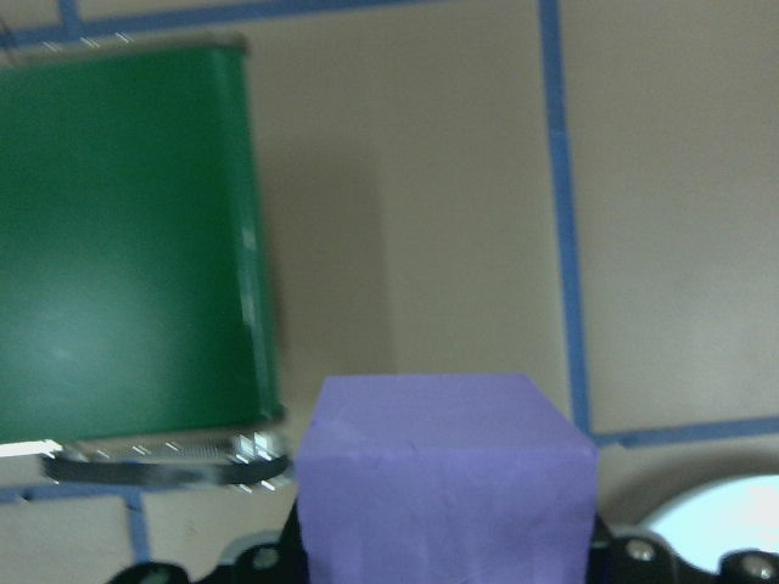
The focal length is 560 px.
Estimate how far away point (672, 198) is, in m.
0.289
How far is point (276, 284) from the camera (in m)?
0.295
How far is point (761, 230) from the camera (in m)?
0.290
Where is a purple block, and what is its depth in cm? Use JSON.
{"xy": [446, 475], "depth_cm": 11.4}
